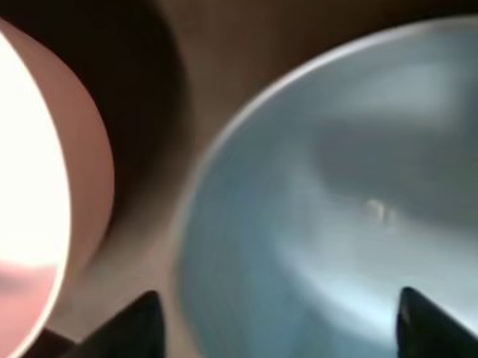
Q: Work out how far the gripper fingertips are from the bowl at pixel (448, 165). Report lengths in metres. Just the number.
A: 0.077
